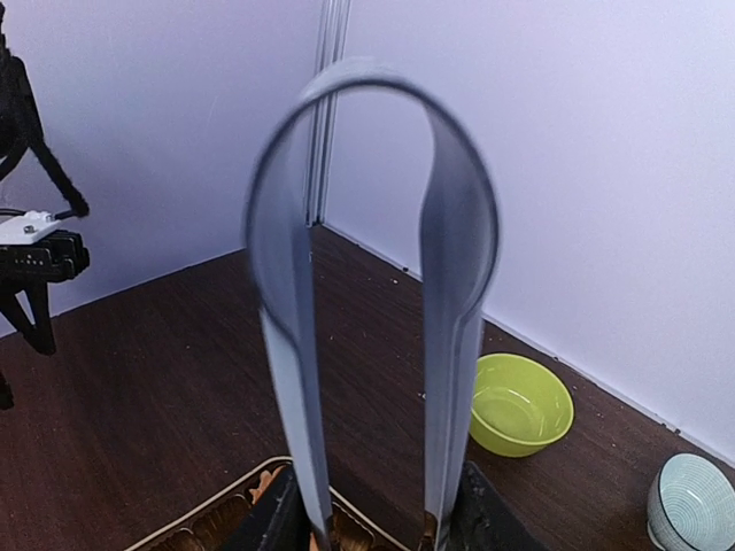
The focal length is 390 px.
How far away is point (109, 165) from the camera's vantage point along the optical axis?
16.12 inches

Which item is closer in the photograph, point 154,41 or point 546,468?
point 546,468

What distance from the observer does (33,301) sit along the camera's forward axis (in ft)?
0.695

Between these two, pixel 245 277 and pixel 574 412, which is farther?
pixel 245 277

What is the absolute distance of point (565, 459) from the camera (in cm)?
32.7

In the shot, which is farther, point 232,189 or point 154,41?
point 232,189

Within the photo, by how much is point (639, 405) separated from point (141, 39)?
0.790m

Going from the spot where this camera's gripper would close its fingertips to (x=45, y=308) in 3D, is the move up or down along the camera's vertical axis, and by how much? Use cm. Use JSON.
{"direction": "up", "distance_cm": 2.8}

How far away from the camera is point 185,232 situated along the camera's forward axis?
549 millimetres

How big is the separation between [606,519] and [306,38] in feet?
2.430

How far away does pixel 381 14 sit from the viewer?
1.652 feet

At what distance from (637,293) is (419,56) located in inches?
16.70

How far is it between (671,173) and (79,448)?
0.642m

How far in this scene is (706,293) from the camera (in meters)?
0.327

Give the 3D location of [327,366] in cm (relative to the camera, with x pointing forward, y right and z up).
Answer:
(40.3, -4.8, -9.9)

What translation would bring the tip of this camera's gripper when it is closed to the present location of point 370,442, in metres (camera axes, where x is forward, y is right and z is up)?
(0.237, -0.004, -0.098)

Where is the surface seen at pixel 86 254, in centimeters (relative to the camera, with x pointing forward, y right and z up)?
(20.5, -18.5, 1.2)

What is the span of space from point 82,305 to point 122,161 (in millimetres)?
194

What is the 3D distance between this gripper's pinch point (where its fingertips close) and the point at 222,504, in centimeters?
17.7

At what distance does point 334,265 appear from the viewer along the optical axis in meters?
0.579

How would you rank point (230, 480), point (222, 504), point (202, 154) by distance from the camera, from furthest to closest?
point (202, 154) → point (230, 480) → point (222, 504)

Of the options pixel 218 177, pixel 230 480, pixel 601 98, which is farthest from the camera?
pixel 218 177

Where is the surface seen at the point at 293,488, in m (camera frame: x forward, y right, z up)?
(0.078, -0.018, -0.049)

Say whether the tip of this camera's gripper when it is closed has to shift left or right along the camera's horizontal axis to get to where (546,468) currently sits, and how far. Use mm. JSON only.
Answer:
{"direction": "right", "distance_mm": 164}

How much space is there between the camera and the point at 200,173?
1.722 feet

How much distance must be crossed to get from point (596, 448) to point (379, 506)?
9.51 inches

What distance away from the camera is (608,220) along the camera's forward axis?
0.393 m
